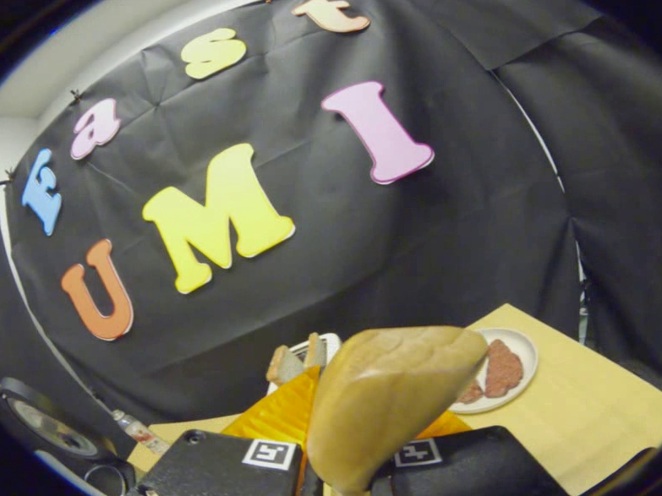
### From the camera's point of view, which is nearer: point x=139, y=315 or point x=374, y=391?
point x=374, y=391

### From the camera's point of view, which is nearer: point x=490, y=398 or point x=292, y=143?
point x=490, y=398

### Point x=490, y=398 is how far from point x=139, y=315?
approx. 876 mm

